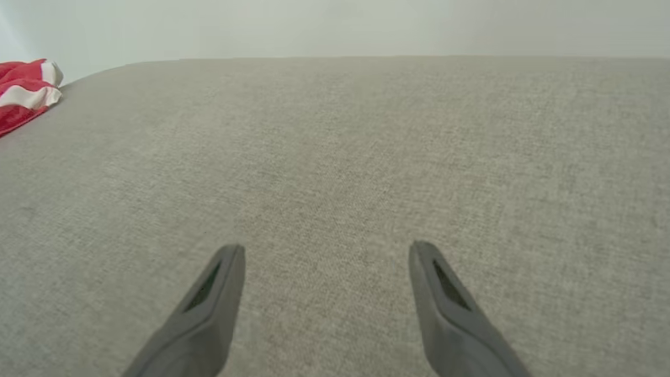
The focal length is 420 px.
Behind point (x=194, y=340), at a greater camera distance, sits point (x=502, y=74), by 15.2 cm.
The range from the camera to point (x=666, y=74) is 20.4 cm.
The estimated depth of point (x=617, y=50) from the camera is 40.3 cm.
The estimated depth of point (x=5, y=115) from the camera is 34.9 cm.
